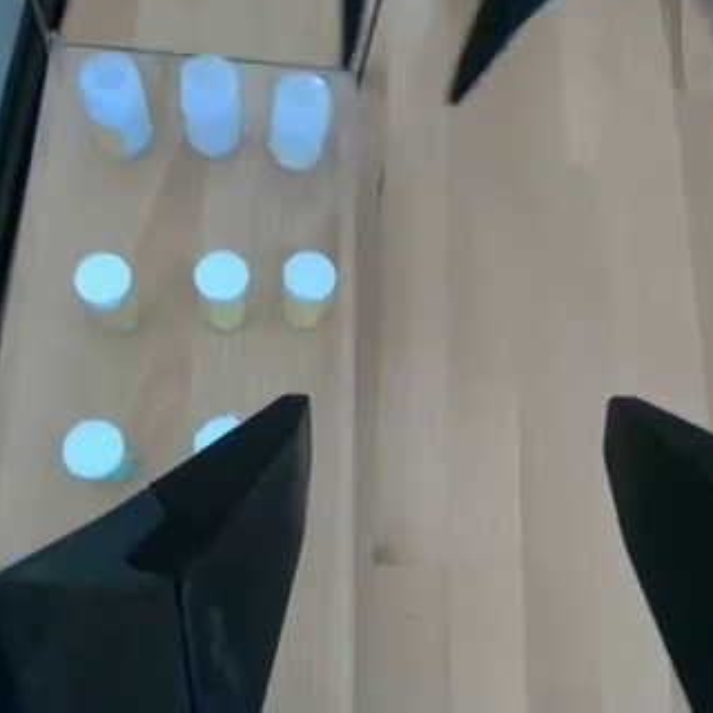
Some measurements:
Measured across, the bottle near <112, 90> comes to 3.1 cm.
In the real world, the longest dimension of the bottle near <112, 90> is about 6.3 cm.
